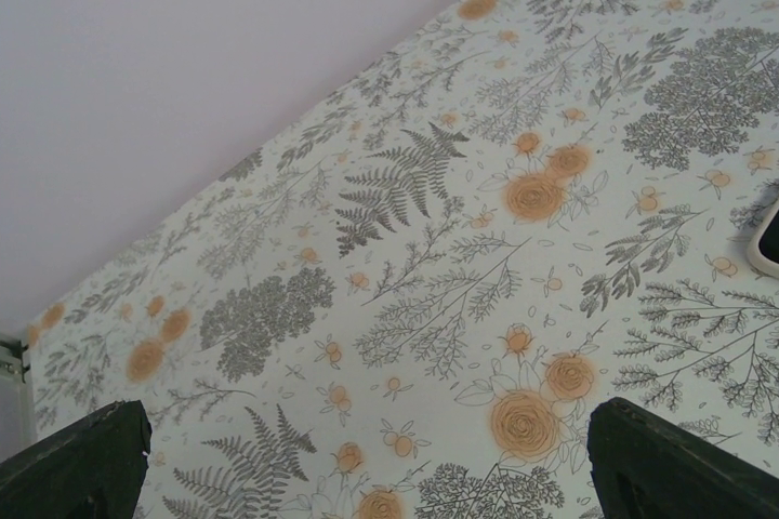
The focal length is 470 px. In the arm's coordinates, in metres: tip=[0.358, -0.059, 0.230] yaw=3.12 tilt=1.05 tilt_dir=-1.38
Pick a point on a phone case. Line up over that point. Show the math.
Phone case: at (765, 265)
Where the gripper would land: (501, 515)
Offset right in the image: about 0.175 m
Offset up in the image: about 0.126 m
Image right, in the arm's axes = (cos(yaw), sin(yaw)) = (cos(3.12), sin(3.12)) = (-1.000, 0.022)
Image up, in the arm's axes = (-sin(yaw), cos(yaw)) = (-0.022, -1.000)
Move = offset right * image right + offset up * image up = 0.175 * (-1.000, 0.022) + 0.126 * (-0.022, -1.000) = (-0.178, -0.122) m
New position = tip + move = (0.358, -0.059) + (-0.178, -0.122) = (0.180, -0.181) m
Distance to move = sqrt((-0.178)^2 + (-0.122)^2) = 0.216 m
Lined up before moving (within 0.02 m)? 0.216 >= 0.02, so no
